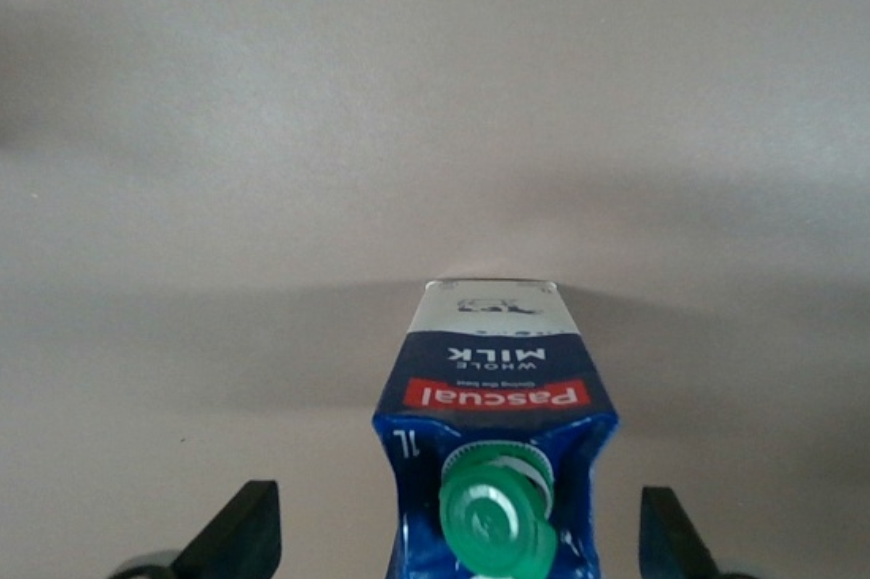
How far is the carton at (492, 521) from where the fingertips are? In m, please. Just the number.
0.014
